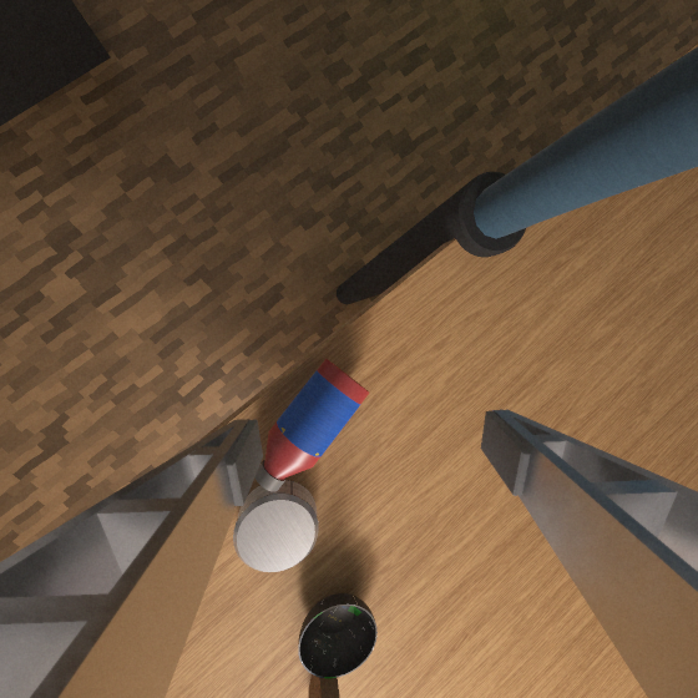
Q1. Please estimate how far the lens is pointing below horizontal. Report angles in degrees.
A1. 78

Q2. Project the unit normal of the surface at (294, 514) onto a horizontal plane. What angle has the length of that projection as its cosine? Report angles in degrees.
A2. 90

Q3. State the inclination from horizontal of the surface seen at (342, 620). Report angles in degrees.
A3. 0

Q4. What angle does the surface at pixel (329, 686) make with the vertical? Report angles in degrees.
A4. 0

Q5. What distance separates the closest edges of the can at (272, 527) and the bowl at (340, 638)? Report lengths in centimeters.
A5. 6

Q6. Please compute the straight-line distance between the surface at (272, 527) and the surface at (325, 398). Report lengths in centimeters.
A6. 15

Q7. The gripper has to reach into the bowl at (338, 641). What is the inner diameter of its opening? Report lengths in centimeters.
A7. 8

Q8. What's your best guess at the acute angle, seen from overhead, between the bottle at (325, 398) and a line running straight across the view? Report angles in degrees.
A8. 51

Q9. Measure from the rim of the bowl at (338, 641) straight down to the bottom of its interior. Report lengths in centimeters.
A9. 3

